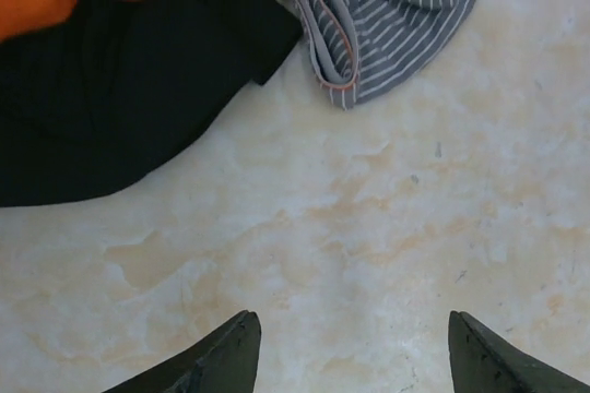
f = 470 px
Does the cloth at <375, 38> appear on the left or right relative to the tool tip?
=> Right
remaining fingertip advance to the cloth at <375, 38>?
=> 19.8 centimeters
